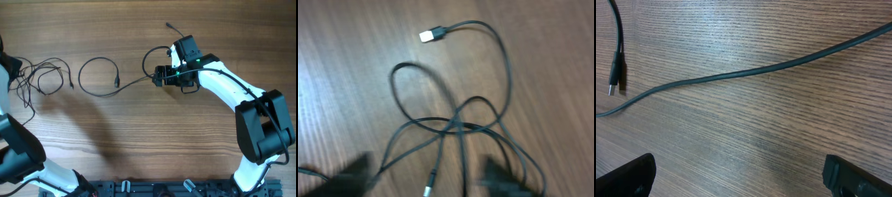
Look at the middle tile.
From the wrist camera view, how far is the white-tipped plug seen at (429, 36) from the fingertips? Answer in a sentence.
From the end effector fingertips to the white-tipped plug seen at (429, 36) it is 0.188 m.
